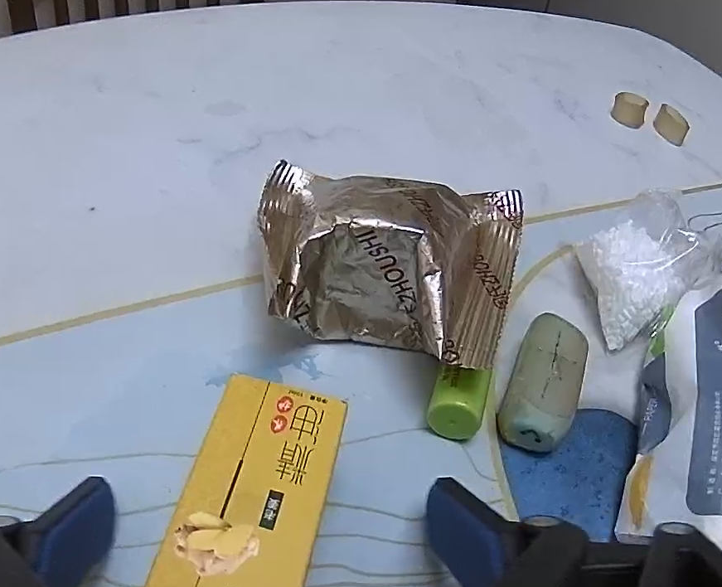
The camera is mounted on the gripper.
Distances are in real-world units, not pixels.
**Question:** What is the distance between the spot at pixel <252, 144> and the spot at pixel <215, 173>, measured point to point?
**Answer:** 32 mm

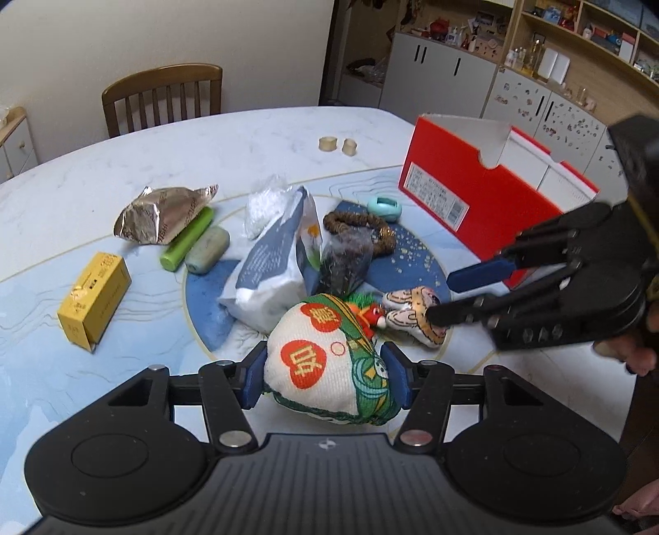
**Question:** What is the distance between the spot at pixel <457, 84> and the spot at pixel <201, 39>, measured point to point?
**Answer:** 1781 mm

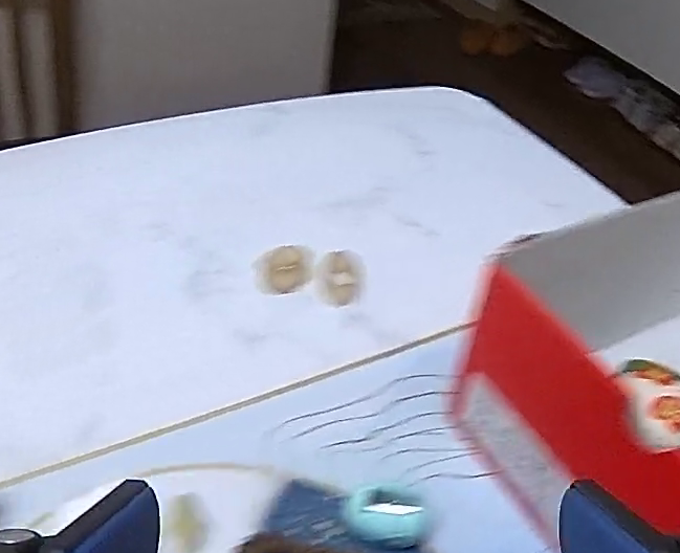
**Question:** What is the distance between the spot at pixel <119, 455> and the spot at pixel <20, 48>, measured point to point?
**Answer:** 921 mm

